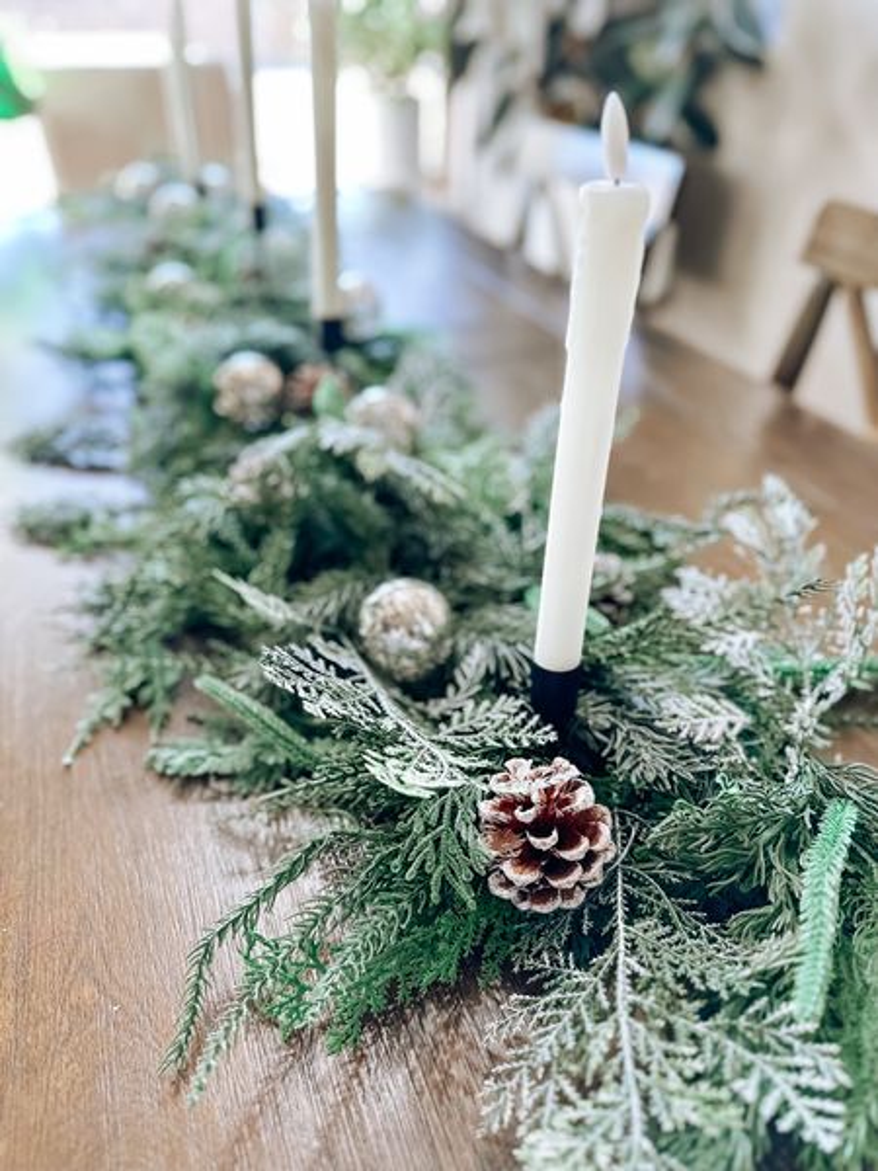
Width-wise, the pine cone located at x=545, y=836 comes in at 49 mm.
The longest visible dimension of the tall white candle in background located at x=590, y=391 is 211 mm.
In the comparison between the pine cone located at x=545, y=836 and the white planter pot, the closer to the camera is the pine cone.
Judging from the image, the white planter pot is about 156 mm long.
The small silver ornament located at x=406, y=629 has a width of 49 mm.
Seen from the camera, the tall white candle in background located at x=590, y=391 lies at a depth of 509 mm.
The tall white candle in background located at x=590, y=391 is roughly 19 mm across.
